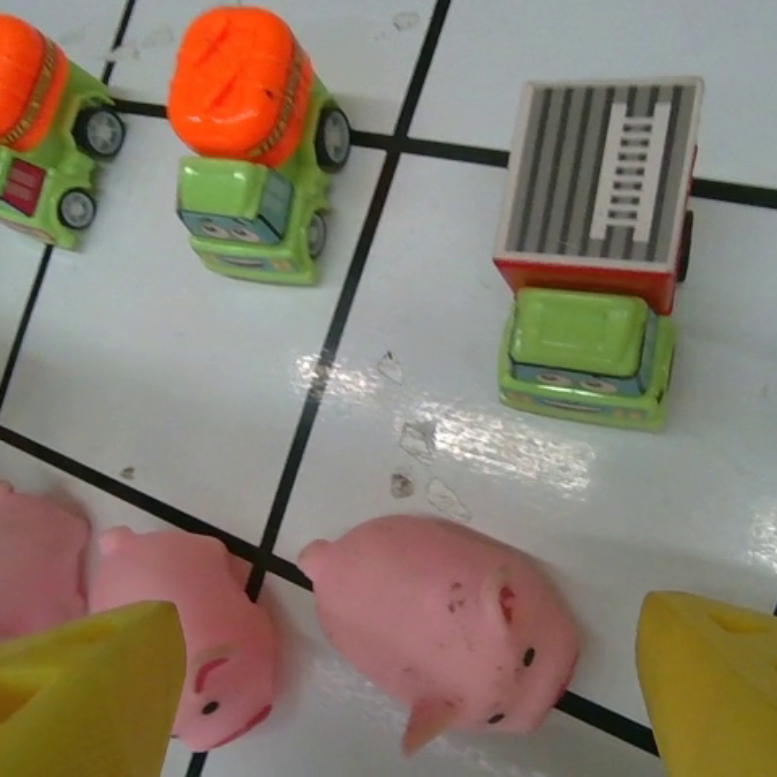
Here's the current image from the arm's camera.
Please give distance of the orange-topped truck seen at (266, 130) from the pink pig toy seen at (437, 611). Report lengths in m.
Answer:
0.095
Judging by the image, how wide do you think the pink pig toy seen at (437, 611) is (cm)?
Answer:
4.1
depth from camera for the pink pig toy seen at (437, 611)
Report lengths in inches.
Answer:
4.3
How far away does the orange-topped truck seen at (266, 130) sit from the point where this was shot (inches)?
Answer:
4.9
